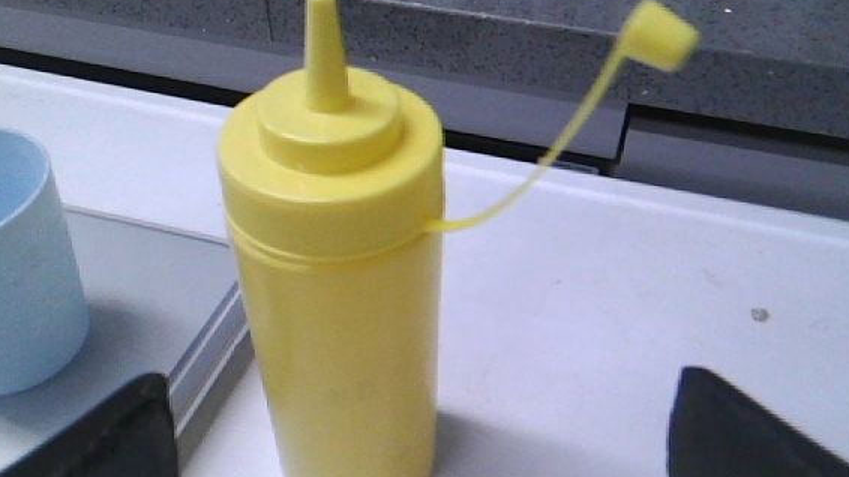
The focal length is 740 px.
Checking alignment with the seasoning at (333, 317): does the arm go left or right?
left
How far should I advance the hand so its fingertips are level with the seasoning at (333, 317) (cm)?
7.7 centimetres
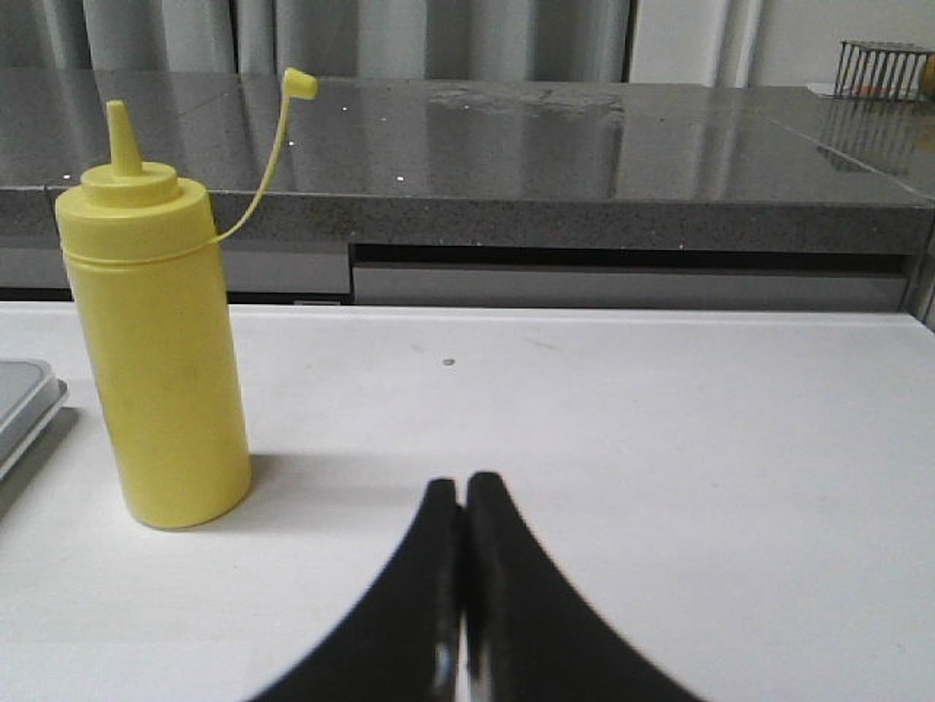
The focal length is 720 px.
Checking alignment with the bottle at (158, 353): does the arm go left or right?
left
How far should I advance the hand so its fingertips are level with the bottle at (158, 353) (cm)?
19.3 centimetres
